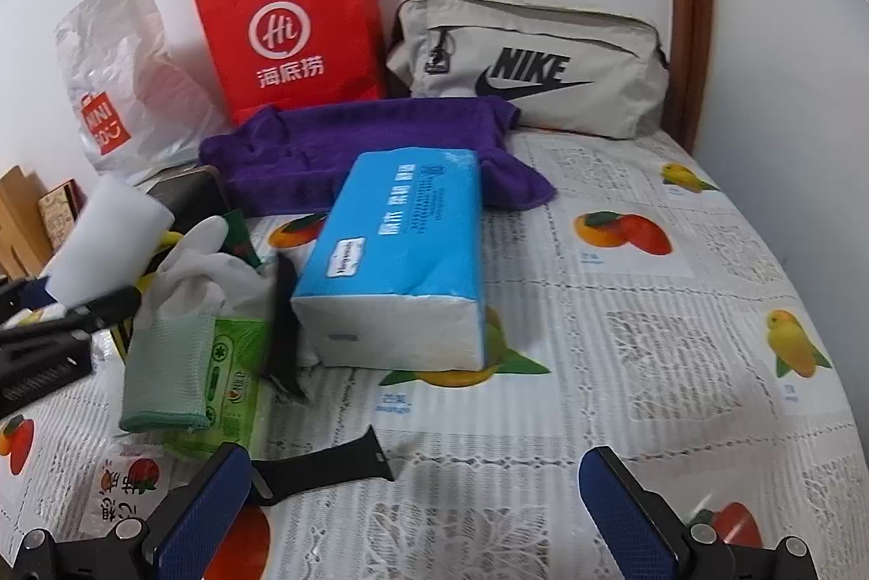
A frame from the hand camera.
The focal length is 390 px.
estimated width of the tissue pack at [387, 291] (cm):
8.5
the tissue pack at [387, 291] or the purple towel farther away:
purple towel
